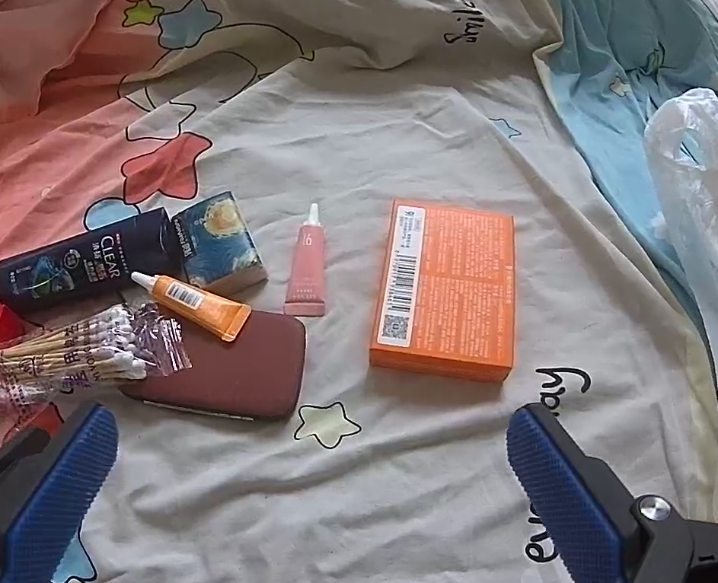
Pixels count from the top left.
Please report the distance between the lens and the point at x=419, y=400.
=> 0.242 m
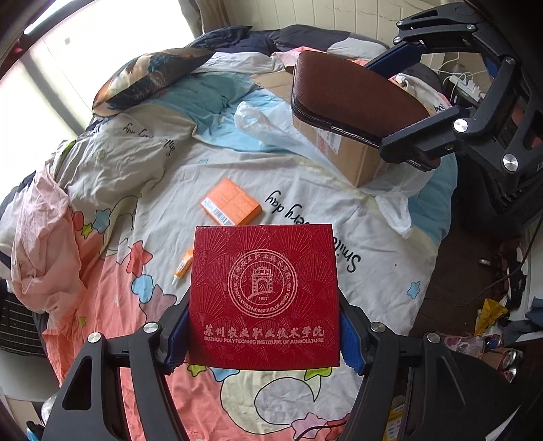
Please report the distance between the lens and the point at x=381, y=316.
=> 0.270 m
